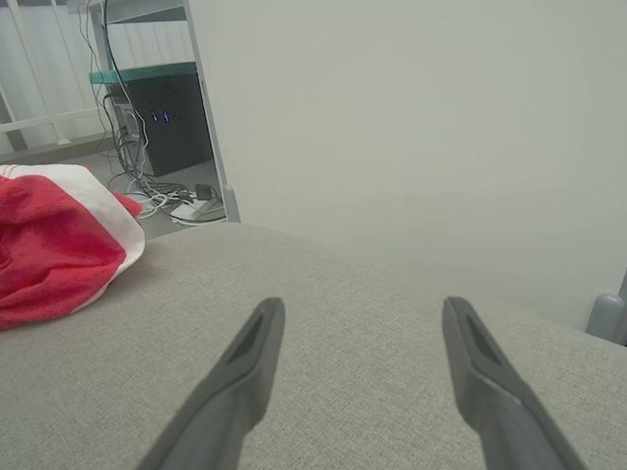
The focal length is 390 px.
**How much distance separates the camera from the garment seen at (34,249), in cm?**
38 cm

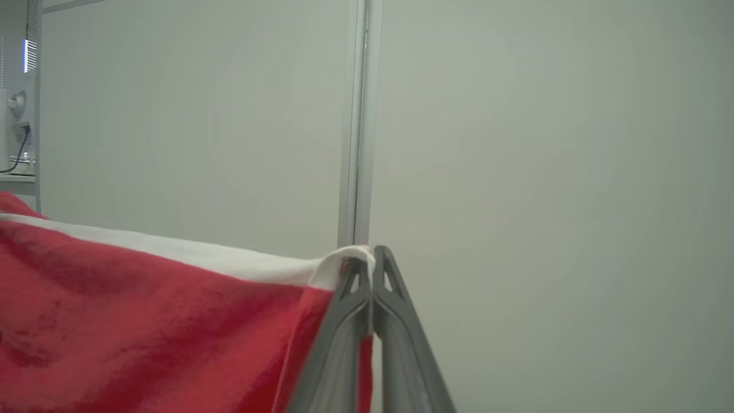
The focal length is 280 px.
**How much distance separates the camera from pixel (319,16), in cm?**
62 cm

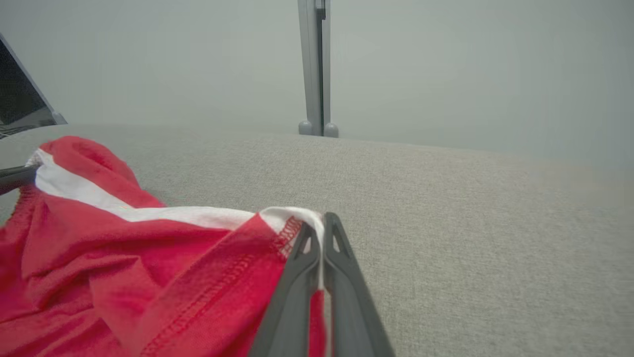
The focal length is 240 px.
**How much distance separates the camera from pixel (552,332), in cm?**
15 cm

